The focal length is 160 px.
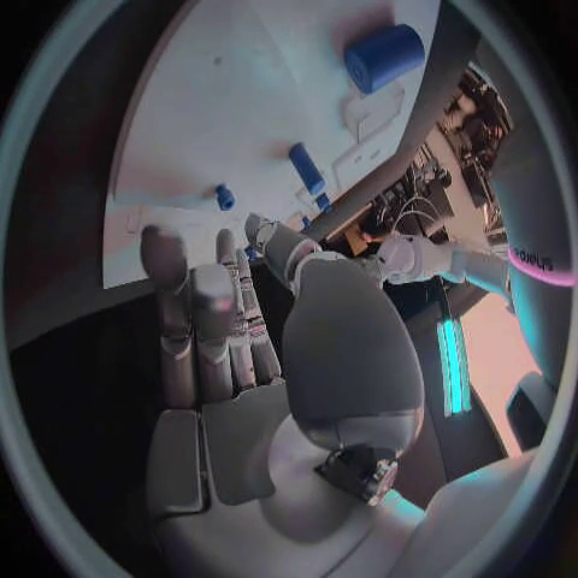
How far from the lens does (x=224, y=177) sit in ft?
0.397

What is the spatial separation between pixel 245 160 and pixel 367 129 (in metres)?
0.139

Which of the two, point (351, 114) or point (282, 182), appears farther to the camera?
point (282, 182)

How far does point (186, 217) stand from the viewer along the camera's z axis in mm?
131

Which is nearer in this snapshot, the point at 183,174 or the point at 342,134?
the point at 183,174

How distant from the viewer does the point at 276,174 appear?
15.9cm

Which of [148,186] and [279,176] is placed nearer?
[148,186]

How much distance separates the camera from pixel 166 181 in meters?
0.086

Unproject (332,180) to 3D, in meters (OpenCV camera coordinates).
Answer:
(0.079, -0.147, 0.244)

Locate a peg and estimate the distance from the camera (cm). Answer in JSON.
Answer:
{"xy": [305, 163], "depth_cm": 12.5}

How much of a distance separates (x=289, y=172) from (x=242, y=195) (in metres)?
0.060

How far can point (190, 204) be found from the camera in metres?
0.120

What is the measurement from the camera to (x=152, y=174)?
73 millimetres

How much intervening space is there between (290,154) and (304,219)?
0.167 meters

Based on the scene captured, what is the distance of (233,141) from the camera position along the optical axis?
9.6 centimetres

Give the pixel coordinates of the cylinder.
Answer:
(384, 54)

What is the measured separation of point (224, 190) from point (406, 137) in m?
0.388

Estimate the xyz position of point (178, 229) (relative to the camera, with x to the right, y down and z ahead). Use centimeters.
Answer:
(-10.6, -4.7, 13.6)

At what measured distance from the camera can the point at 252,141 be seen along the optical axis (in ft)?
0.347
